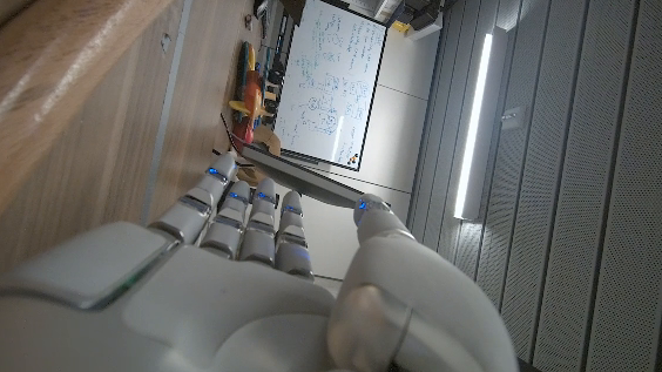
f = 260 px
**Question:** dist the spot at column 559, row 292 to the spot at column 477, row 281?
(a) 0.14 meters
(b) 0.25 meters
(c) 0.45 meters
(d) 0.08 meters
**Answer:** c

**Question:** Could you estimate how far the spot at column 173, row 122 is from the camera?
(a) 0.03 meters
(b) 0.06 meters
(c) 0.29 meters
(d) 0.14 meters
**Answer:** c

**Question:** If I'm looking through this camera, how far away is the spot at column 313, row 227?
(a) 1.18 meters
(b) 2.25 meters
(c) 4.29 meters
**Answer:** b

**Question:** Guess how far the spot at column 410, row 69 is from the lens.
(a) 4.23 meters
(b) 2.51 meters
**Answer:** b

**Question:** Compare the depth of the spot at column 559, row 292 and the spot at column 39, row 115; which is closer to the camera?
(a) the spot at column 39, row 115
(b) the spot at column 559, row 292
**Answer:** a

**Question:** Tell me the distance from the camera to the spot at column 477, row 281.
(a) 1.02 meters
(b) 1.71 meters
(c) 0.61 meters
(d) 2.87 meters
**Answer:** b

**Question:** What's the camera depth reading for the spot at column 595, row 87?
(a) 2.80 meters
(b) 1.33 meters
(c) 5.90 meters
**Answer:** b

